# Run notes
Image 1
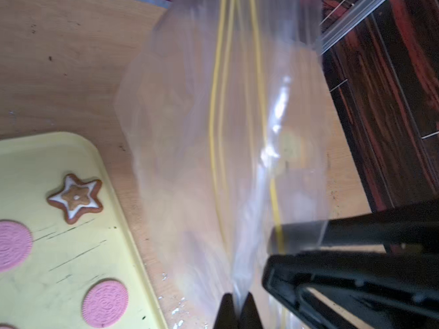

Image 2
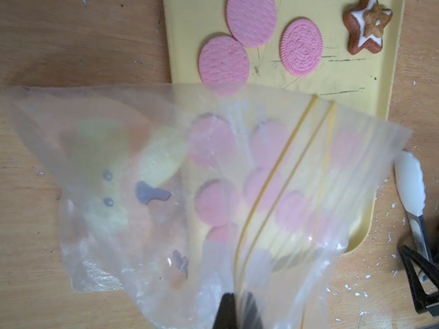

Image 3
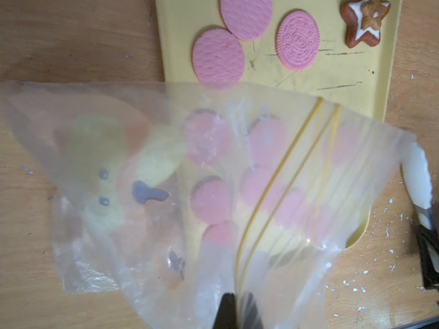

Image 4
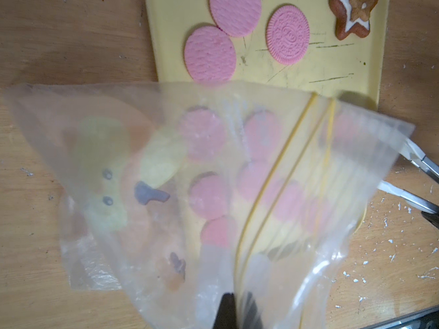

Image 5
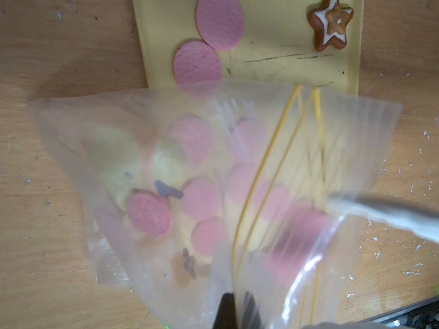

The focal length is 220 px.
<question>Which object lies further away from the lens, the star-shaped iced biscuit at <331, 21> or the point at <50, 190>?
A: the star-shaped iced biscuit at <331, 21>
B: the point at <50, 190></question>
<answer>A</answer>
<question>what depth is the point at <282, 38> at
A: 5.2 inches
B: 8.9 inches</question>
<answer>B</answer>
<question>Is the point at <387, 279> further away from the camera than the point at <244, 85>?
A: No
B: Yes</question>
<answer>B</answer>
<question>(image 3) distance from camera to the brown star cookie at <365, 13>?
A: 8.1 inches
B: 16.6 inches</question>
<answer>A</answer>
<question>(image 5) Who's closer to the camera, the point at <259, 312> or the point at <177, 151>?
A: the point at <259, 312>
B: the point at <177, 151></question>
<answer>A</answer>
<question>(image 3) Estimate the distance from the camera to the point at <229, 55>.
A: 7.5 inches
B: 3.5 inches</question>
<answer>A</answer>
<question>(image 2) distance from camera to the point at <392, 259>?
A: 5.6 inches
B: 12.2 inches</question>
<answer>B</answer>
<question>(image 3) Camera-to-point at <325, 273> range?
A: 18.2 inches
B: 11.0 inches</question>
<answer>B</answer>
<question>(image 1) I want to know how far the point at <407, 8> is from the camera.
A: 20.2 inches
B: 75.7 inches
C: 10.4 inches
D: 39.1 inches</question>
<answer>A</answer>
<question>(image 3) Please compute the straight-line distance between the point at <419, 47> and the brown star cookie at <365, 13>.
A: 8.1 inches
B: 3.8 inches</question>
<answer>B</answer>
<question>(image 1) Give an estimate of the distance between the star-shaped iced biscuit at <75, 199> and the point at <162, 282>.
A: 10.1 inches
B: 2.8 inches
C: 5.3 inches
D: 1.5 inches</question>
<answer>C</answer>
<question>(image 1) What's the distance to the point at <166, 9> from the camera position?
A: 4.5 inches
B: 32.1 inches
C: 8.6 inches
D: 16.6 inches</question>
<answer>D</answer>
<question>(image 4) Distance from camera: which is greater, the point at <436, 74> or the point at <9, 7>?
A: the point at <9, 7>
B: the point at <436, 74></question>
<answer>B</answer>
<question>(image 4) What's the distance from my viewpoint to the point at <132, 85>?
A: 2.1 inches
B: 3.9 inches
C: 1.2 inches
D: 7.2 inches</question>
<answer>D</answer>
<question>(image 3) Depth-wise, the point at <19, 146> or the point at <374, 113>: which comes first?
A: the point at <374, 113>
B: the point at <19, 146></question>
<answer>B</answer>
